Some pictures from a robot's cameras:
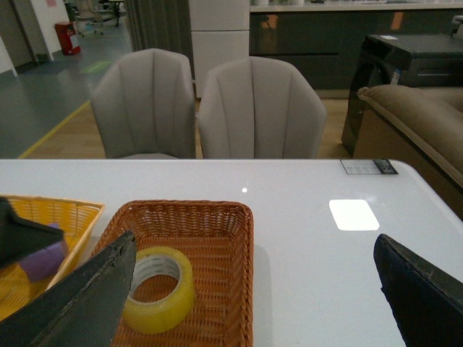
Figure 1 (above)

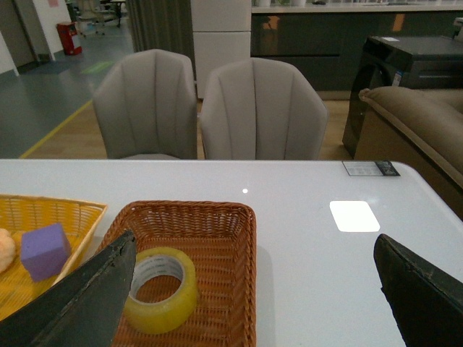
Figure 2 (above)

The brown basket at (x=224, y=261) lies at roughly 489 mm from the camera.
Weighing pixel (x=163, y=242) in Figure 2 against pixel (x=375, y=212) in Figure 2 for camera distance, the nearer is pixel (x=163, y=242) in Figure 2.
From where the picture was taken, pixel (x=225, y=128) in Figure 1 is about 1063 mm away.
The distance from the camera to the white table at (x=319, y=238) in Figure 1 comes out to 556 mm.
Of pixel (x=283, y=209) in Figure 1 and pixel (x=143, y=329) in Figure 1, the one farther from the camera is pixel (x=283, y=209) in Figure 1.
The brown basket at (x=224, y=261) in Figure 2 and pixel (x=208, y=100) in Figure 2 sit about 637 mm from each other.
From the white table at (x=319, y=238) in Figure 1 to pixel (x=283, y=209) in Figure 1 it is 105 mm.
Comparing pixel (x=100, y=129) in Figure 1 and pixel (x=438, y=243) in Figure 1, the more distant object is pixel (x=100, y=129) in Figure 1.
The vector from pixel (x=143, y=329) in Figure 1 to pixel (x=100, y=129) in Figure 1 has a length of 1067 mm.
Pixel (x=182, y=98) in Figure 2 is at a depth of 1141 mm.
